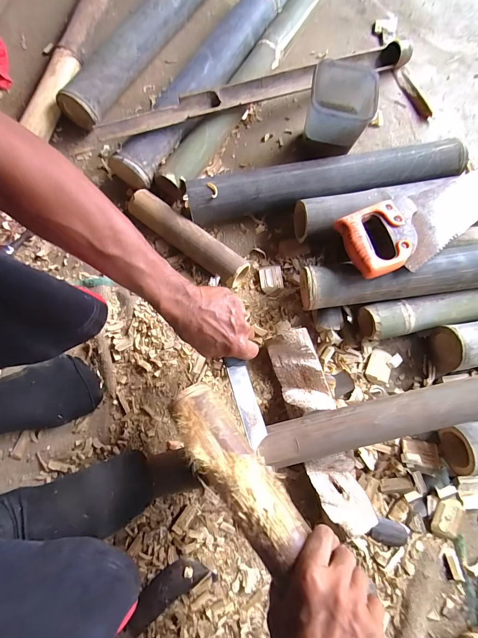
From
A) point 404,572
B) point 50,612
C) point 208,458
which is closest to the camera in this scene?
point 50,612

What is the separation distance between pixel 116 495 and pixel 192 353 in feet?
0.74

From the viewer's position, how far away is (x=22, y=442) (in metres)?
0.48

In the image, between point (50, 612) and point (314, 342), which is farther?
point (314, 342)

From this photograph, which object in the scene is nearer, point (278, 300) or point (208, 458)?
point (208, 458)

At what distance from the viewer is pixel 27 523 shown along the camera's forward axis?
0.36 m

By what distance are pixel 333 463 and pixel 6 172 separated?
0.51m

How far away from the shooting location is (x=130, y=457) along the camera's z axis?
1.384 ft

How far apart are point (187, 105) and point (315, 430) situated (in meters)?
0.57

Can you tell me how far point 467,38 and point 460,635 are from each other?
1089mm

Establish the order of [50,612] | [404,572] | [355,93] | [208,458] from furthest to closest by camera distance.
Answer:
1. [355,93]
2. [404,572]
3. [208,458]
4. [50,612]

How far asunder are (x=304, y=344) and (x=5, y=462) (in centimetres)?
49.5

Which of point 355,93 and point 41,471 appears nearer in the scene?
point 41,471

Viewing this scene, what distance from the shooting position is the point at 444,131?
0.62 metres

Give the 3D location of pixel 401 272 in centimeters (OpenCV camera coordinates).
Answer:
(25.0, -7.1, 47.6)

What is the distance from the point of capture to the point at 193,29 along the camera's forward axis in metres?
0.66

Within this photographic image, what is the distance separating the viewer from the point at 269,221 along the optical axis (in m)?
0.61

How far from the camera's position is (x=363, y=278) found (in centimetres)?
47.5

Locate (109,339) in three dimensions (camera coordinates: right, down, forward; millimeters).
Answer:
(-220, 35, 523)

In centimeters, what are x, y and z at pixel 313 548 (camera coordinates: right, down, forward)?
(7.4, 22.9, 30.9)

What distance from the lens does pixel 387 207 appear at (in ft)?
1.61

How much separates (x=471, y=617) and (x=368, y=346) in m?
0.41

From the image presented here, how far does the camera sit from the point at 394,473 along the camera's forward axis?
0.49 metres
